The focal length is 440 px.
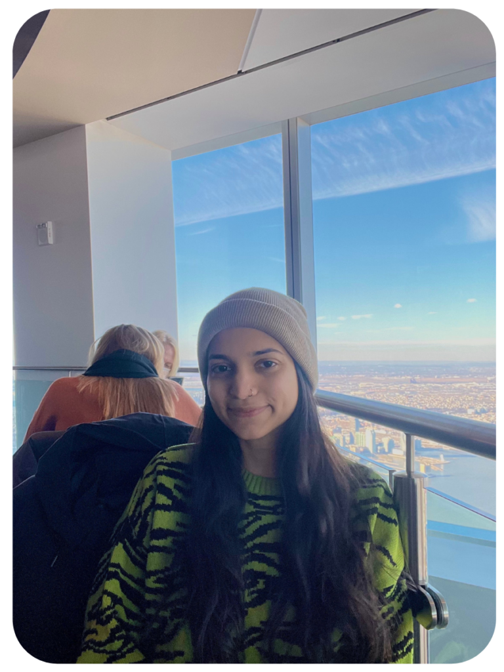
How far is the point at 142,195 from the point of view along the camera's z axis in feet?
3.71

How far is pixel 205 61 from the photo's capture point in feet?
4.90

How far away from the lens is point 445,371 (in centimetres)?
75

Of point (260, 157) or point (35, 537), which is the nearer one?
point (35, 537)

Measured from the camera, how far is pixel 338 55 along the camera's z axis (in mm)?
1048

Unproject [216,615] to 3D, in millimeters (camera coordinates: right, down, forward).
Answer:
(-54, 420, 656)

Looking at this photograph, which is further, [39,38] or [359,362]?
[39,38]

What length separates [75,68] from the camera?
1.57 m

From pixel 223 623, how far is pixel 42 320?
76 cm

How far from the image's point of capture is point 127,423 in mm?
782

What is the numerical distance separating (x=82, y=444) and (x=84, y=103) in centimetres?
141

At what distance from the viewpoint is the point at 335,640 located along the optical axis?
64cm

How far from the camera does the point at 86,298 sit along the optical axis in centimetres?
130

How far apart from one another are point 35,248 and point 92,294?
0.32 m

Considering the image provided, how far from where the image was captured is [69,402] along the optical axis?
1075 millimetres

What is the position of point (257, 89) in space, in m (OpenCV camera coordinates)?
(0.02, -0.68, 1.21)

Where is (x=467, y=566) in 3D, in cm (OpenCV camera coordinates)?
(33, 35, 66)

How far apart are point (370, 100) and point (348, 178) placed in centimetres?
16

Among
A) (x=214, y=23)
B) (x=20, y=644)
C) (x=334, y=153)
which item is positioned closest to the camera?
(x=20, y=644)

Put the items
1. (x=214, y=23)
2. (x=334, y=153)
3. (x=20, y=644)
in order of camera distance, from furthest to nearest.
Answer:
(x=214, y=23)
(x=334, y=153)
(x=20, y=644)

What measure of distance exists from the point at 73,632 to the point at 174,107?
128 centimetres

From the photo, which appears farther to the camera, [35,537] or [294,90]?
[294,90]

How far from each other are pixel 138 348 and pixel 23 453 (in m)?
0.45
